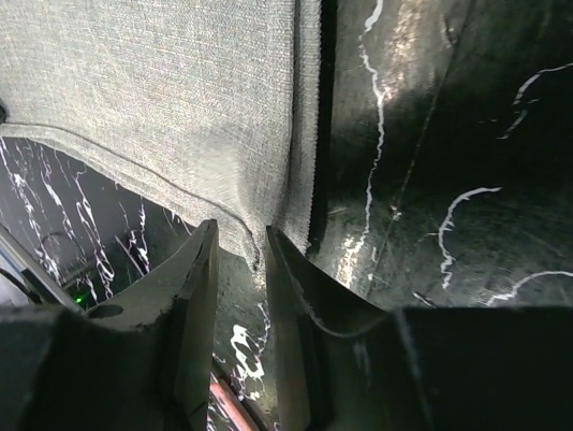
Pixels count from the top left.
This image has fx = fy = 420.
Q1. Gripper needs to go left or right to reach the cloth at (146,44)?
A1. Left

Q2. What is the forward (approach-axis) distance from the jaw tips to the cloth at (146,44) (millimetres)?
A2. 71 mm

